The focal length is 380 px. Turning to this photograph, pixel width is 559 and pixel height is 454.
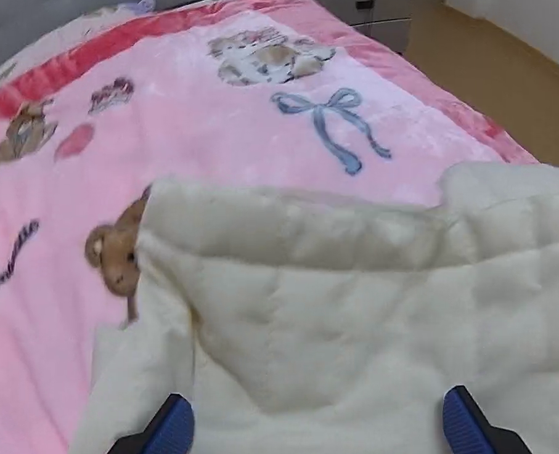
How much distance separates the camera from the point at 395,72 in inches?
23.21

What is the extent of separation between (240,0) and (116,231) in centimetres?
77.5

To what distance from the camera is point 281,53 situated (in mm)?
636

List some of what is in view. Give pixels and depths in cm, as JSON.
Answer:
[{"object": "pink blanket", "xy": [79, 185], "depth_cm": 46.9}]

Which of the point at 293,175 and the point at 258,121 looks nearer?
the point at 293,175

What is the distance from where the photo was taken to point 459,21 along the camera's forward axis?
1902 millimetres

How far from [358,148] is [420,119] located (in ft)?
0.40

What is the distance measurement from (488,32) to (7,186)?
94.33 inches

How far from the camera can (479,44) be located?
5.569 ft

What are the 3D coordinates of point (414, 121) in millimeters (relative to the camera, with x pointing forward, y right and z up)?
(489, 180, 152)

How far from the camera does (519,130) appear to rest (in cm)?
123.1

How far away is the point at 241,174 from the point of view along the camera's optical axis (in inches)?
16.90

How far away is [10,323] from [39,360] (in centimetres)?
7.8

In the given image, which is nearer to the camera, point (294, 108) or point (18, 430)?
point (18, 430)

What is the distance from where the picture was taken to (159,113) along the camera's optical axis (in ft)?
1.75

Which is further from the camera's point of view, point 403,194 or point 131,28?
point 131,28

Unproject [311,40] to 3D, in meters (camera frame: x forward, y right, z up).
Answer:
(0.676, 0.052, 0.368)

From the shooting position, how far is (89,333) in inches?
12.89
